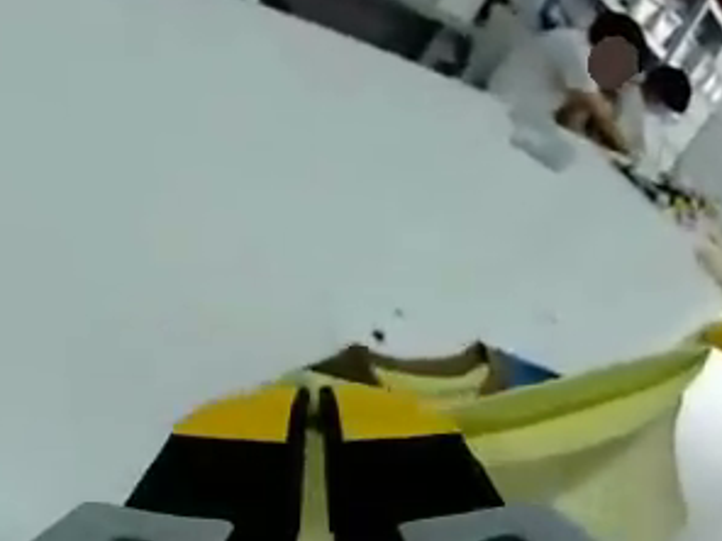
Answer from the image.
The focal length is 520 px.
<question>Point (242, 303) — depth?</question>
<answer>30.5 centimetres</answer>
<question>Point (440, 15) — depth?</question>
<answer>203.3 centimetres</answer>
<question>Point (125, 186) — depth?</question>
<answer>31.2 centimetres</answer>
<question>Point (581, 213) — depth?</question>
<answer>79.2 centimetres</answer>
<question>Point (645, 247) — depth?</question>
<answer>86.2 centimetres</answer>
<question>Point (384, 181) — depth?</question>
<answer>50.8 centimetres</answer>
